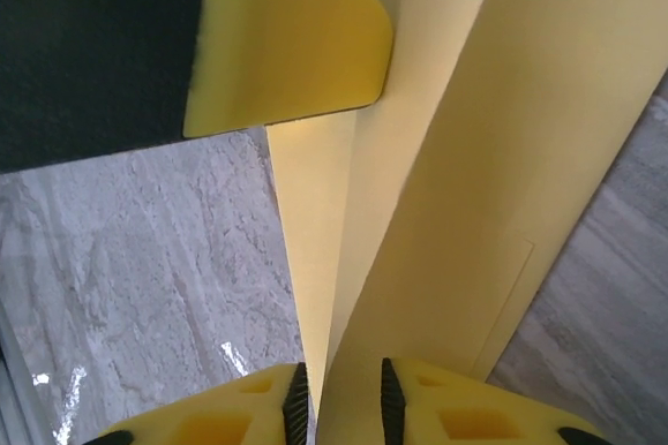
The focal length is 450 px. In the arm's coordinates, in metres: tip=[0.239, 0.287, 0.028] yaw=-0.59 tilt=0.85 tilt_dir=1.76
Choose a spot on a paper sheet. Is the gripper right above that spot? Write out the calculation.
Paper sheet: at (583, 23)
Where the gripper would land: (344, 381)
Gap right in the image ≈ 0.049 m
Gap up in the image ≈ 0.063 m
Image right, in the arm's axes = (cos(yaw), sin(yaw)) = (cos(-0.59), sin(-0.59)) = (0.831, -0.556)
Image up, in the arm's axes = (-sin(yaw), cos(yaw)) = (0.556, 0.831)
Move = gap right × image right + gap up × image up = 0.049 × (0.831, -0.556) + 0.063 × (0.556, 0.831) = (0.076, 0.025) m
Goal = tip + move = (0.239, 0.287) + (0.076, 0.025) = (0.315, 0.312) m
Length of the move = √(0.076² + 0.025²) = 0.080 m
Lined up (within 0.02 m)? 0.080 ≥ 0.02, so no
